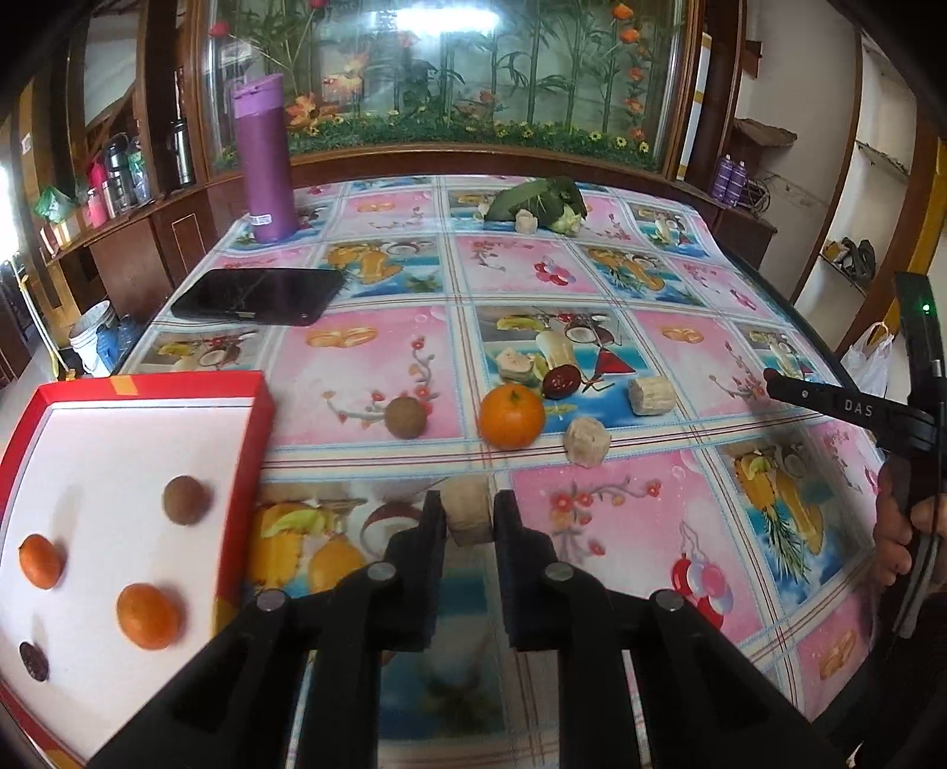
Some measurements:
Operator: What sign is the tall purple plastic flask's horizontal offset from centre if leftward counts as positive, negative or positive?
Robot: positive
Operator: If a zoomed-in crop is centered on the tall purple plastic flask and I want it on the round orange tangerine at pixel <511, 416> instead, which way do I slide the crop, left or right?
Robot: right
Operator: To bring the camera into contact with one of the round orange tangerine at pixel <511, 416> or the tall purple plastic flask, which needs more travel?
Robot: the tall purple plastic flask
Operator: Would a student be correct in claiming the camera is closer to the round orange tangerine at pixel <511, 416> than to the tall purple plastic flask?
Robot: yes
